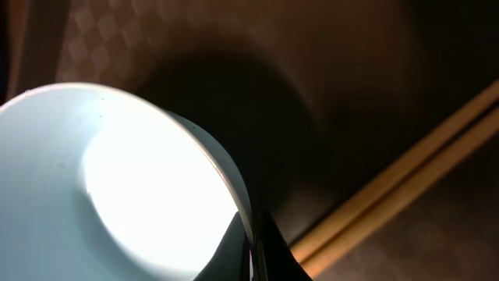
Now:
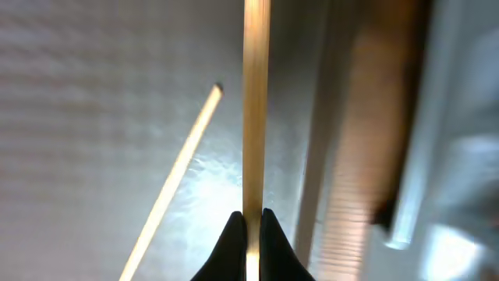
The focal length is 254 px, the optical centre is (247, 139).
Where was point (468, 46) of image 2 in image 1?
out of view
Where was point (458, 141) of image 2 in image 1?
out of view
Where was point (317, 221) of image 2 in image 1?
out of view
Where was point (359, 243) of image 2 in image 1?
out of view
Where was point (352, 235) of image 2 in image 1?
out of view
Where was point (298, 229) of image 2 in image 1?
out of view
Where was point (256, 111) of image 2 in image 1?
moved
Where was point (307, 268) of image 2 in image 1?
out of view
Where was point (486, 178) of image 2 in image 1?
out of view
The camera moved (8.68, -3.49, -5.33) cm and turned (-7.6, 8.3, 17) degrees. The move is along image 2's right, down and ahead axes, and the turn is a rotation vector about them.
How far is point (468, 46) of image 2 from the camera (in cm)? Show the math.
In image 1: out of view, so can't triangulate
Depth: about 13.5 cm
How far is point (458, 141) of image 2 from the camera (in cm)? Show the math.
In image 1: out of view, so can't triangulate
Depth: about 14.7 cm
